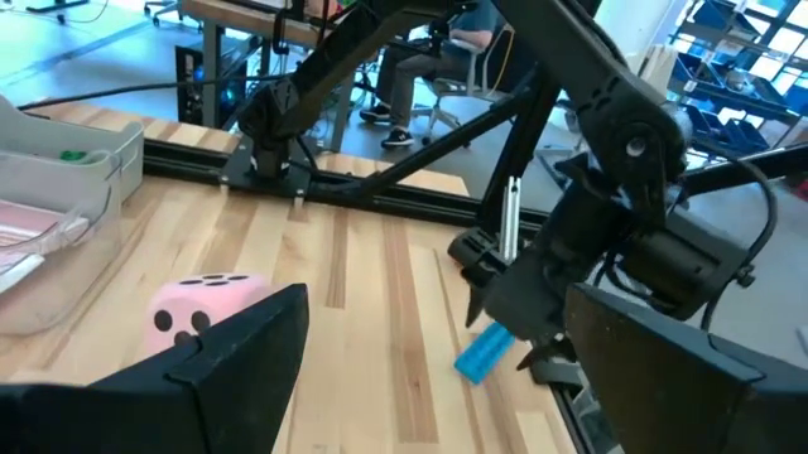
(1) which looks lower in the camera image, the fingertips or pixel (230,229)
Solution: The fingertips are lower in the camera image.
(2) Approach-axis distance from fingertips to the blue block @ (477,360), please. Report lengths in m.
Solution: About 0.276 m along the axis.
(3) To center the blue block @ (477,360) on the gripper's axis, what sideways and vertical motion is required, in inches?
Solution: It's 2.6 in to the right and 9.1 in down in the gripper's frame.
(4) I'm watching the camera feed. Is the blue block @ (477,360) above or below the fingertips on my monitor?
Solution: In the picture, the blue block @ (477,360) is below the fingertips.
